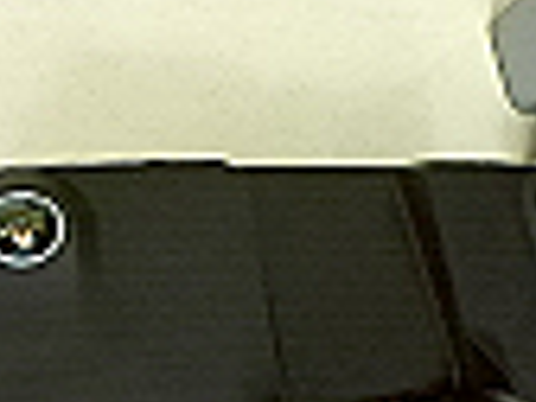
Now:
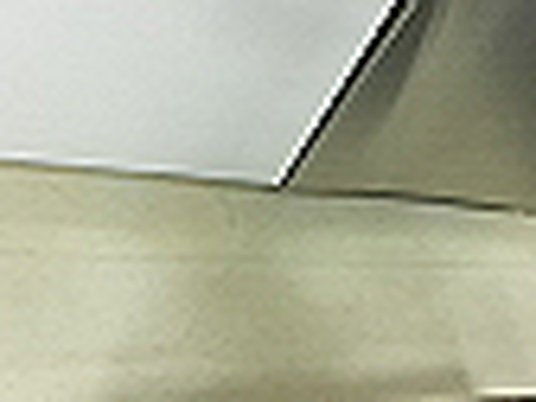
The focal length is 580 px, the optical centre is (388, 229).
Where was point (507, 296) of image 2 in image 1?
[495, 75]
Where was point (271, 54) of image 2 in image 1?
out of view
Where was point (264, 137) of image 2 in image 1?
out of view
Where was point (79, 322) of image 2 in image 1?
out of view
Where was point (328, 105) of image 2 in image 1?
out of view
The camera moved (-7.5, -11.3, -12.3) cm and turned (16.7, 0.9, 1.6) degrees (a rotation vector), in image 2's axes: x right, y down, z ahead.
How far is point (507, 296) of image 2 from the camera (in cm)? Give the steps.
In image 1: (495, 75)
Lens distortion: small
Corrected for the turn = (495, 75) rotated by (-16.7, -0.9, -1.6) degrees = (480, 245)
Parallax in y = 245 − 296 = -51 px
Pixels from centre = 245 − 229 = 16 px
Depth = (focal length × move down − pixels from centre × move ahead) ÷ parallax = (580 × (-11.3) − 16 × (-12.3)) ÷ (-51) = (-6554 − (-196.8)) ÷ (-51) = -6357.2 ÷ (-51) = 124.7 cm
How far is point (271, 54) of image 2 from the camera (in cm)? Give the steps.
In image 1: out of view, so can't triangulate
Depth by eye ≈ 69.6 cm
